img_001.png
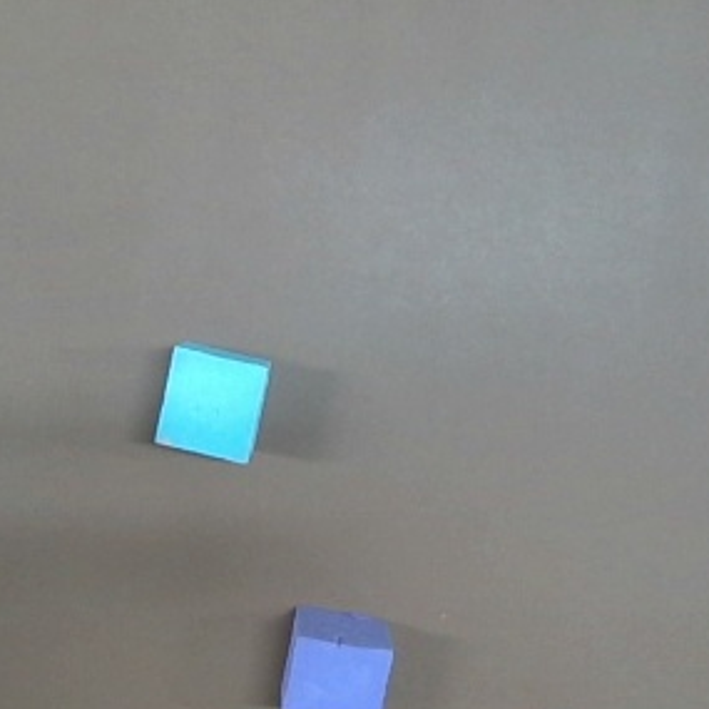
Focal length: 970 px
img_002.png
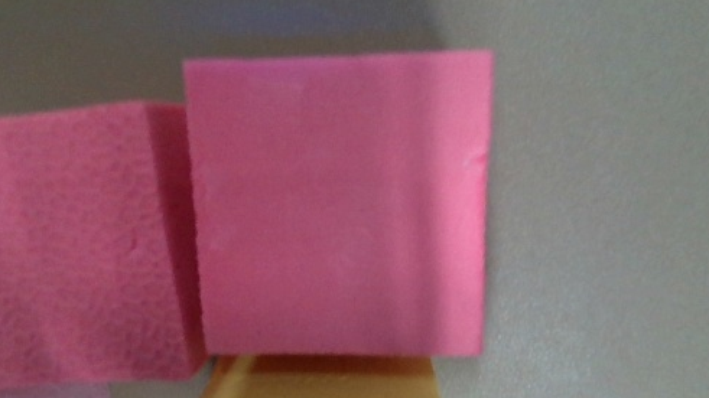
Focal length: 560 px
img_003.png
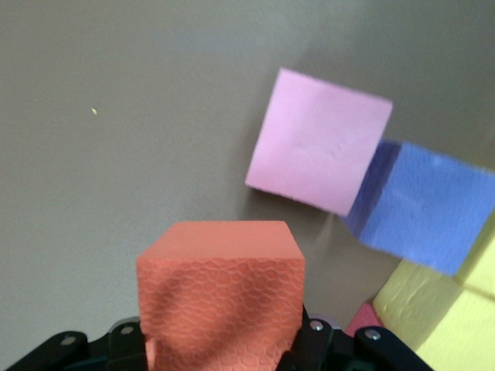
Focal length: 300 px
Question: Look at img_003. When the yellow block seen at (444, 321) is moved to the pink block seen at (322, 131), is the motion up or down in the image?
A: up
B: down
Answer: A

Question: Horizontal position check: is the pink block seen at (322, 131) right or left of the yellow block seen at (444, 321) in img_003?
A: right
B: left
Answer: B

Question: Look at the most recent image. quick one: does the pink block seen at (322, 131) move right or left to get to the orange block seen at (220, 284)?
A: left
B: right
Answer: A

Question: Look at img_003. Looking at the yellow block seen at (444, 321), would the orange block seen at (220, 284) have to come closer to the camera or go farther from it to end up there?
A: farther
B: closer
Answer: A

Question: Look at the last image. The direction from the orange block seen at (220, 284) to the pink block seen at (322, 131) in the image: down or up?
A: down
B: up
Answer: B

